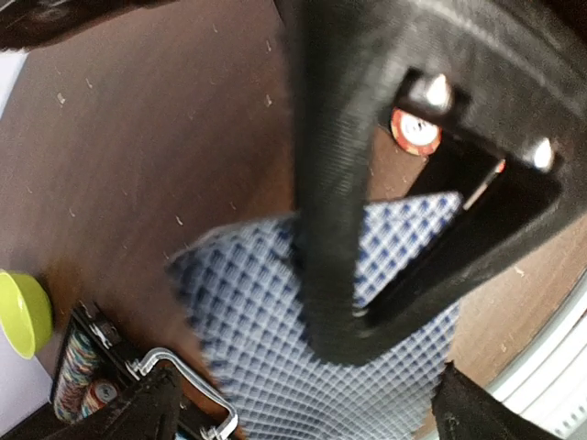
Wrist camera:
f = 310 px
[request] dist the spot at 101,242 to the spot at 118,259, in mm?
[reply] ~30 millimeters
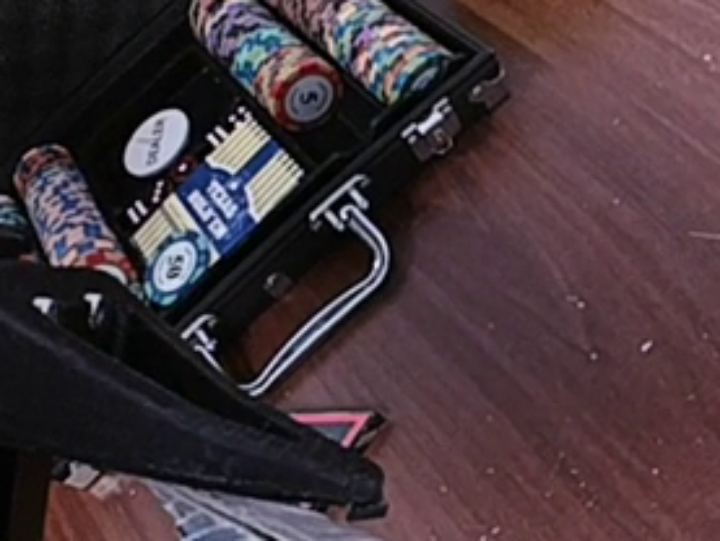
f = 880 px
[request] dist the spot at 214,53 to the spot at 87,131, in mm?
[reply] ~99 millimeters
